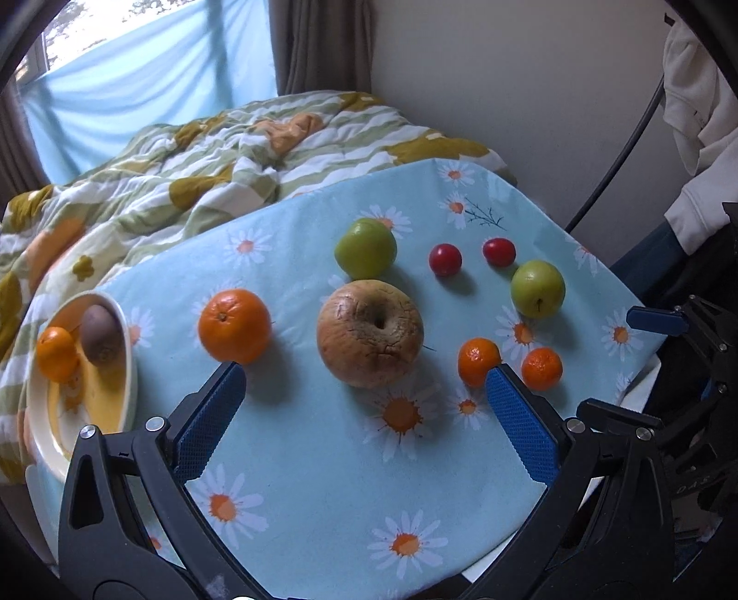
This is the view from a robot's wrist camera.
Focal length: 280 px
Tell me the distance between the camera and the spot at [389, 188]. (Unit: cm)
Maybe 34.2 centimeters.
Is the spot at [164, 223] further away from the camera than the spot at [353, 414]? Return a boolean.
true
Distance of the spot at [311, 231] relative to the spot at [398, 435] (cm)?
Around 21.4 centimeters, point to point.
Range to the spot at [311, 231] (cm)?
Somewhere near 29.3 centimeters.
Can you tell how far the spot at [203, 144] is from the camera (cm)?
Roughly 77.0 centimeters.
So how far away from us is the spot at [398, 435] in this picture (cm)?
The depth is 18.1 centimeters.
How far does the camera sit from the spot at [422, 506] (cm)?
That's 14.9 centimeters.
